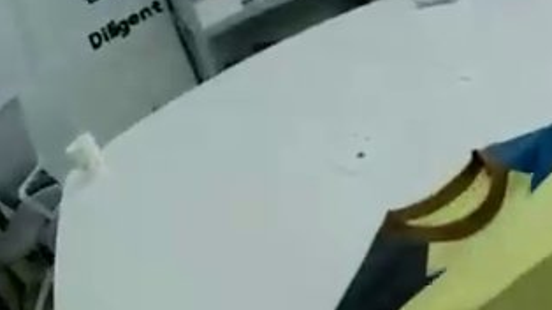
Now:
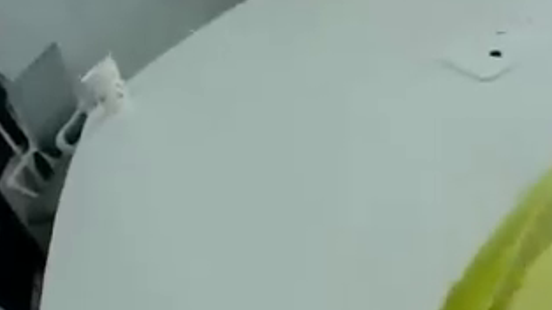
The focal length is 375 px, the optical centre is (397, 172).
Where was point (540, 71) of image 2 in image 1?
[386, 165]
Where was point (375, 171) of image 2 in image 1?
[285, 229]
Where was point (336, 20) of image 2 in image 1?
[265, 121]
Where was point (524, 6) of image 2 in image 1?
[391, 113]
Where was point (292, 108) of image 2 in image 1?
[236, 189]
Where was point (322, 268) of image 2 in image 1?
[257, 280]
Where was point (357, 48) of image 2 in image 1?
[278, 147]
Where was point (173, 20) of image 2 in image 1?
[121, 84]
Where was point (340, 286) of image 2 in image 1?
[266, 288]
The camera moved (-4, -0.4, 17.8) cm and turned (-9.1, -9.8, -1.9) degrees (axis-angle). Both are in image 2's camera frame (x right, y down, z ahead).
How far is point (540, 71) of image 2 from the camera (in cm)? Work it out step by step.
In image 1: (386, 165)
Lens distortion: too large to triangulate
Estimated depth ≈ 24.7 cm
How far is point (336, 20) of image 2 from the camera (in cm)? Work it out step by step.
In image 1: (265, 121)
Lens distortion: too large to triangulate
Estimated depth ≈ 41.2 cm
